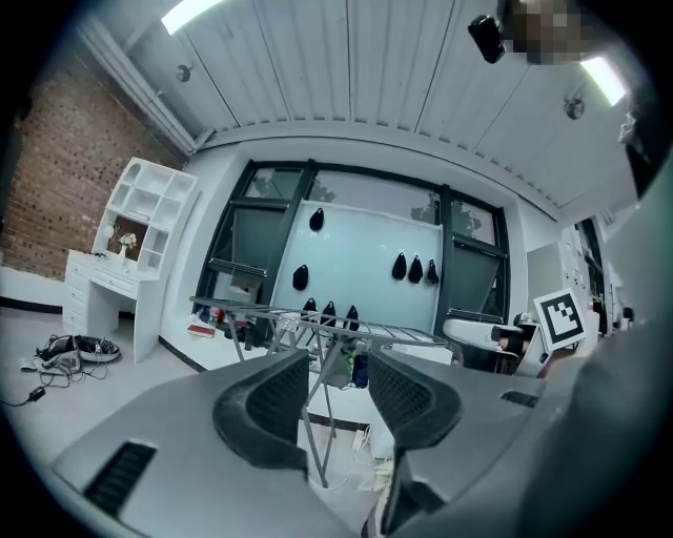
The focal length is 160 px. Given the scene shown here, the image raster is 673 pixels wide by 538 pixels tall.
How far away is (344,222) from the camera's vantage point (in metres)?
1.645

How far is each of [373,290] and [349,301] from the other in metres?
0.253

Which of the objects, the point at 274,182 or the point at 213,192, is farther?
the point at 274,182

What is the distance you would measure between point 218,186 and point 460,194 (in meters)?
2.942

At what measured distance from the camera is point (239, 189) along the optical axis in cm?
179.8

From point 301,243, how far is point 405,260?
1075 mm

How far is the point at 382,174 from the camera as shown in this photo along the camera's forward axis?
1.699m

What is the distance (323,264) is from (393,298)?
2.523 feet

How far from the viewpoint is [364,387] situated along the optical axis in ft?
3.440

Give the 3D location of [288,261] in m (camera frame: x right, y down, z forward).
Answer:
(-0.529, -0.096, 1.606)

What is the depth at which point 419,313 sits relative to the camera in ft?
4.671

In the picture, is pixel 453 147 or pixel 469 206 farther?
pixel 469 206

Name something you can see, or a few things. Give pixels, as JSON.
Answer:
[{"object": "rack", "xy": [317, 318]}]

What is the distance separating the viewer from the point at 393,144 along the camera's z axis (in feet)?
4.463

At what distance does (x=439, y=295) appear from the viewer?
139.1 cm

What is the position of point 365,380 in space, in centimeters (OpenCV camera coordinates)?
(20.4, 87.2, 109.3)

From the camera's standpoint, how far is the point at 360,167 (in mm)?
1717

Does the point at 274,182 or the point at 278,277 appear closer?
the point at 278,277
